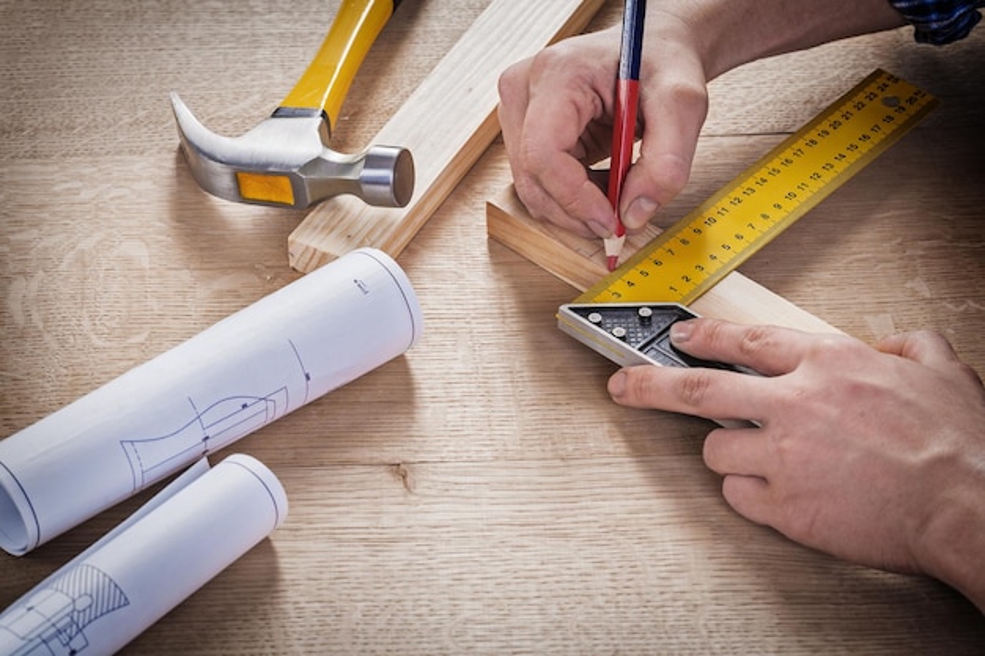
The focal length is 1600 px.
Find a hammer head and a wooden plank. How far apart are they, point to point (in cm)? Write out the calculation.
Hammer head: pixel (291, 162), depth ≈ 83.5 cm
Wooden plank: pixel (593, 268), depth ≈ 82.2 cm
Offset across the image ≈ 16.7 cm
Depth offset = 83.5 - 82.2 = 1.3 cm
Total distance = √(offset across the image² + depth offset²) = √(16.7² + 1.3²) = 16.8 cm
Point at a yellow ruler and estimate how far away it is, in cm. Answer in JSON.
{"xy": [767, 197], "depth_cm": 86.0}
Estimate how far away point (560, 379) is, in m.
0.795
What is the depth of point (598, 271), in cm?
82.1
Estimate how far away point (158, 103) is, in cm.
92.7
